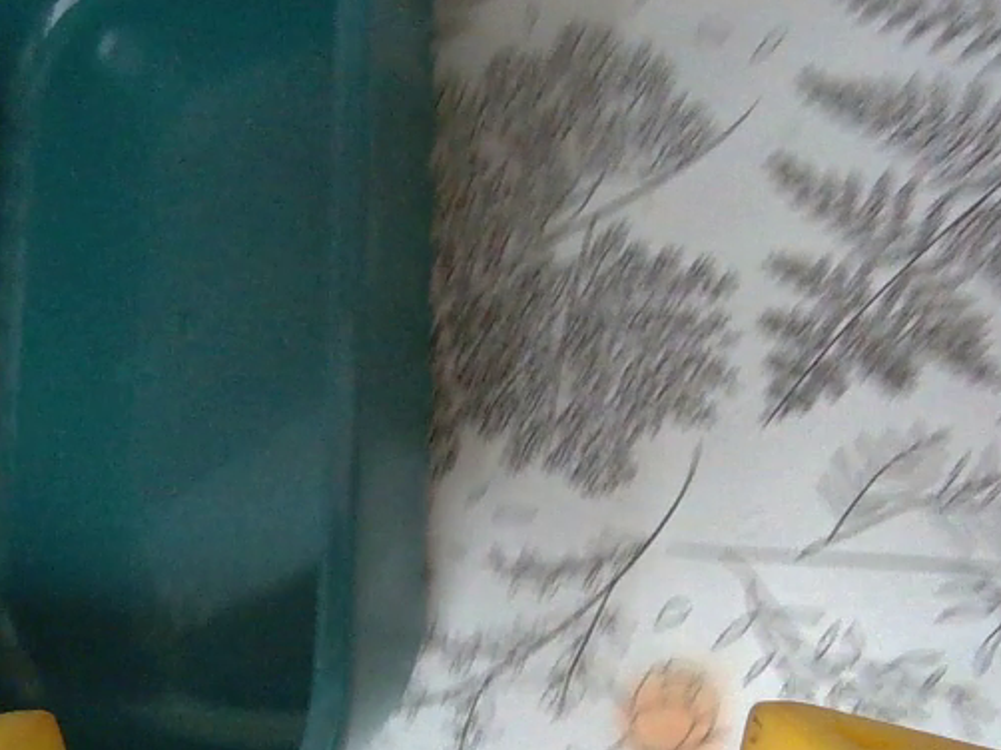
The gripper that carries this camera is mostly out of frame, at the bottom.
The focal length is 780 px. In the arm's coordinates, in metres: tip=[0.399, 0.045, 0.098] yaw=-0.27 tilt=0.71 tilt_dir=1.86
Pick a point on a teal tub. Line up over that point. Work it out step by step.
Teal tub: pixel (150, 431)
Spot straight below the gripper: (561, 663)
Gap right in the picture ≈ -0.108 m
Gap up in the picture ≈ 0.059 m
Picture right, in the arm's axes = (cos(yaw), sin(yaw)) = (cos(-0.27), sin(-0.27)) = (0.964, -0.267)
Picture up, in the arm's axes = (-sin(yaw), cos(yaw)) = (0.267, 0.964)
Move = gap right * picture right + gap up * picture up = -0.108 * (0.964, -0.267) + 0.059 * (0.267, 0.964) = (-0.088, 0.086) m
Goal = tip + move = (0.399, 0.045) + (-0.088, 0.086) = (0.311, 0.131) m
Distance to move = sqrt((-0.088)^2 + 0.086^2) = 0.123 m
Lined up before moving (within 0.02 m)? 0.123 >= 0.02, so no
